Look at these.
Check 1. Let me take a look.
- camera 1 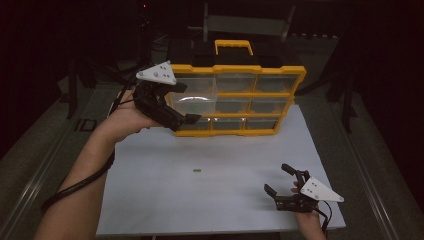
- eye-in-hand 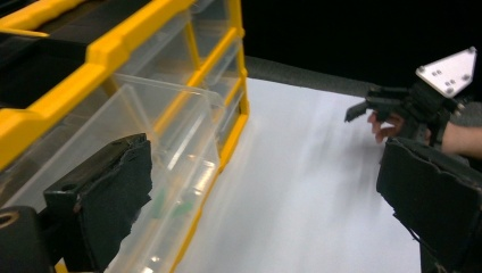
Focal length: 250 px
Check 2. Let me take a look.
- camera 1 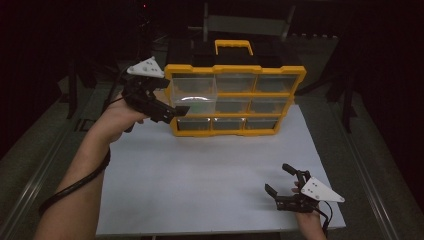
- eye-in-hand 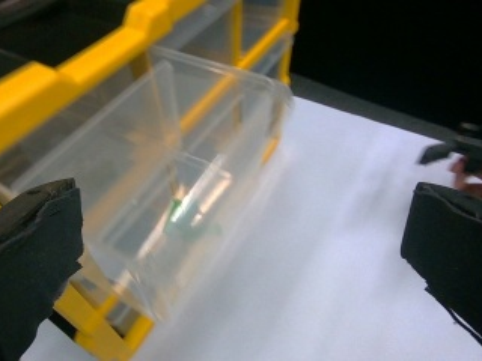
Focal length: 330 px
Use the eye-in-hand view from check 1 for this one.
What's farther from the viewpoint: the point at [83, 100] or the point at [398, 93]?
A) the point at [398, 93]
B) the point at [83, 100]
A
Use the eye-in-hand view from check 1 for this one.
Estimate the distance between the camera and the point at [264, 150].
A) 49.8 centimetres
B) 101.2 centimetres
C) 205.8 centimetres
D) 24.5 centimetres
A
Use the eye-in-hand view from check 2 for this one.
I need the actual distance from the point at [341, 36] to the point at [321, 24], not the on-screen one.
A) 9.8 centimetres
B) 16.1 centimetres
A
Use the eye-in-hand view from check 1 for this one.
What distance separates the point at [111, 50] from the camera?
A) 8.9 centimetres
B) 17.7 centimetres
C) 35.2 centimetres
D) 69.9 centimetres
B
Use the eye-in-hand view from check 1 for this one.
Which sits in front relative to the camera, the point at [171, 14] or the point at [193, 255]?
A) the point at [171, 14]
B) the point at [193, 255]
A
